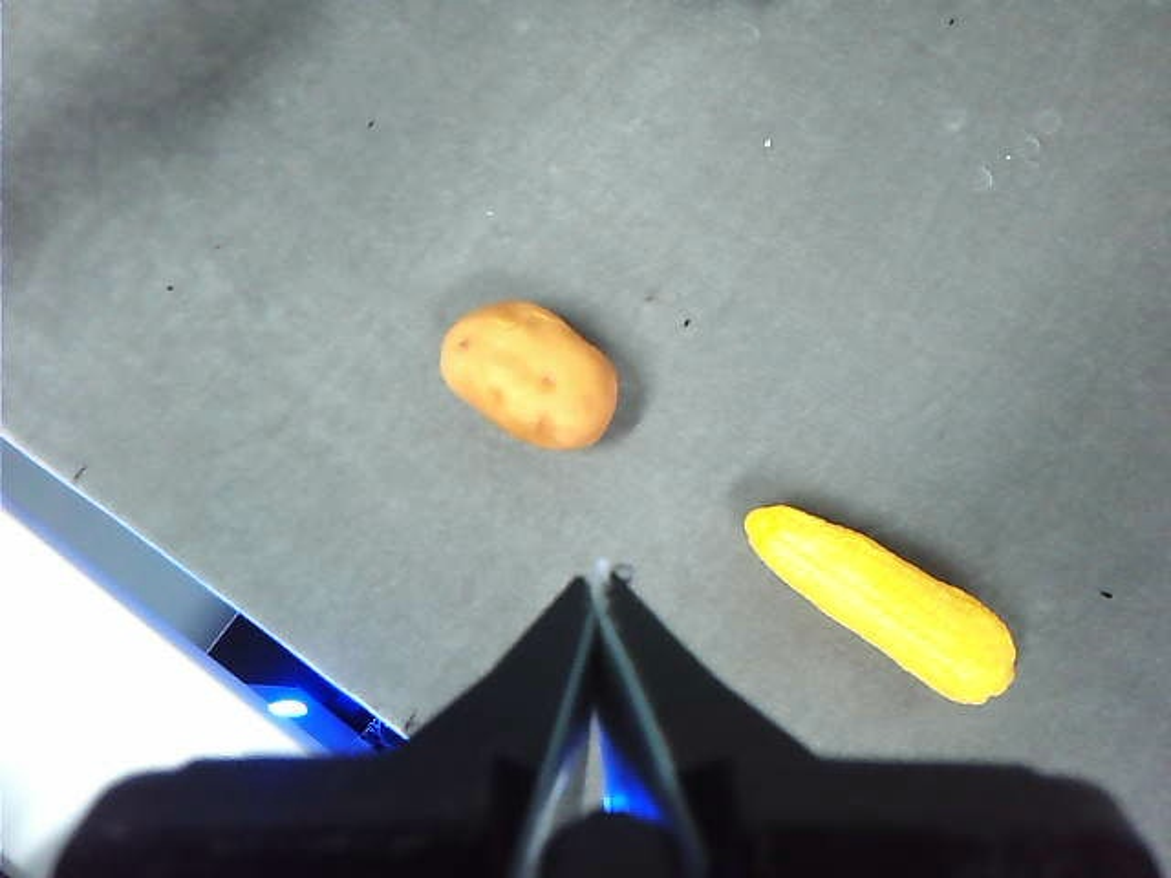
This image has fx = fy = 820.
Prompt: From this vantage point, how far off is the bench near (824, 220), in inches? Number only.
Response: 17.9

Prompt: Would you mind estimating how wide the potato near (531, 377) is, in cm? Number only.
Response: 5.9

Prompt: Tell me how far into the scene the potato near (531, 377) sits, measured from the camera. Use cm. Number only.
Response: 38.3

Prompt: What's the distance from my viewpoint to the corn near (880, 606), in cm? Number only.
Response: 37.1

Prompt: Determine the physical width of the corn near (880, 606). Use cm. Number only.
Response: 4.1

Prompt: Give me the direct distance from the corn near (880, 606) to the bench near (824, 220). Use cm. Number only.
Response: 21.2

